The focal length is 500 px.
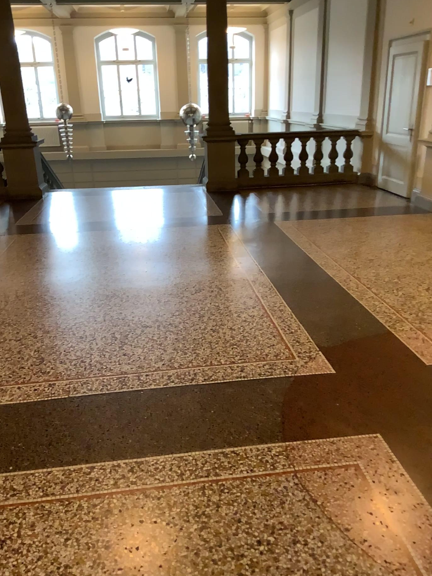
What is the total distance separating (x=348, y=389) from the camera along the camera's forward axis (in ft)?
8.86

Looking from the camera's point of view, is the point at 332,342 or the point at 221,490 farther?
the point at 332,342

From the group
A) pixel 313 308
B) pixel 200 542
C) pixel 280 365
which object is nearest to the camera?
pixel 200 542

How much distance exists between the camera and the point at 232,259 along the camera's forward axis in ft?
16.0

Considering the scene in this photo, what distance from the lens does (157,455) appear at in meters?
2.23

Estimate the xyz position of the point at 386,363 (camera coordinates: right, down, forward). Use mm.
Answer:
(1002, 442, 2952)

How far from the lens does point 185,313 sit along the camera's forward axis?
3689mm

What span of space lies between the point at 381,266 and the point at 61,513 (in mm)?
3605

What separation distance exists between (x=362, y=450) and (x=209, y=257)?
3003 millimetres

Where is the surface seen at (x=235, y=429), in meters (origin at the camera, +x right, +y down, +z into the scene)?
(0.09, 0.67, 2.40)

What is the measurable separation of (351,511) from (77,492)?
1.08m

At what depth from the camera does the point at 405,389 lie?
105 inches

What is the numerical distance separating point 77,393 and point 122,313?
1.07 metres

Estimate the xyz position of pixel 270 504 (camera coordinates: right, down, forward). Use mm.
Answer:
(212, 838, 1943)

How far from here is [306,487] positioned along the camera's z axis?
2.02 meters

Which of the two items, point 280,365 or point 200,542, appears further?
point 280,365

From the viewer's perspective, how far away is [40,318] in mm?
3658

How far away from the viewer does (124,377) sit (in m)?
2.86

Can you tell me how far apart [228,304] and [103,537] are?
7.31 ft

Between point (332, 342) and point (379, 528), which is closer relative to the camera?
point (379, 528)

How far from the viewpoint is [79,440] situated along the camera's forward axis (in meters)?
2.32

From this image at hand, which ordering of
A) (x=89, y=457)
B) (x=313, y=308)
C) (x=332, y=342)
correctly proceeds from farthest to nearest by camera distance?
(x=313, y=308) → (x=332, y=342) → (x=89, y=457)

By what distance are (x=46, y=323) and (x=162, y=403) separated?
4.52 feet
